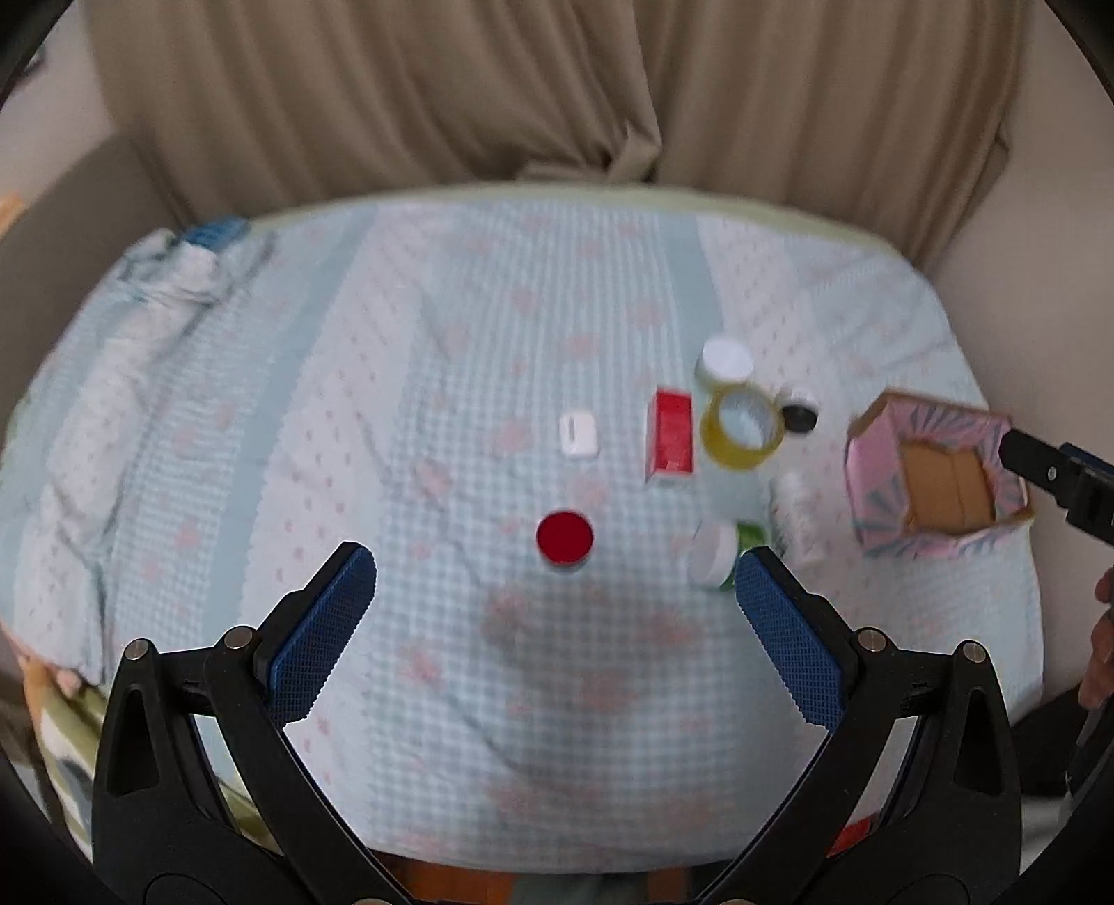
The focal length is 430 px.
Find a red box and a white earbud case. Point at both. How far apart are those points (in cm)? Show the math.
Red box: at (672, 432), depth: about 45.9 cm
White earbud case: at (579, 434), depth: about 48.6 cm
Gap in the image plane: about 10.1 cm
Depth gap = 48.6 - 45.9 = 2.7 cm
Distance = sqrt(gap in the image plane^2 + depth gap^2) = sqrt(10.1^2 + 2.7^2) = 10.5 cm
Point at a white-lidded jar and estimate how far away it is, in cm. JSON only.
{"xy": [726, 360], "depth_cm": 50.8}
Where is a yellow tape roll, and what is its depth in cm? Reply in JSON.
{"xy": [739, 429], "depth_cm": 50.0}
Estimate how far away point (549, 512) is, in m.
0.444
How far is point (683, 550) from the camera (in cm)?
42.3
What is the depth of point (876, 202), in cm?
73.6
